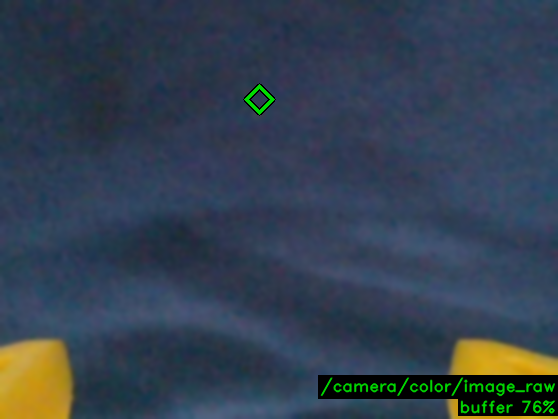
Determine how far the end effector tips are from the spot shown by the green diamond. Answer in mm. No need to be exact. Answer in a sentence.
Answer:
Measured at the fingertips, my distance to the spot shown by the green diamond is 61 millimetres.
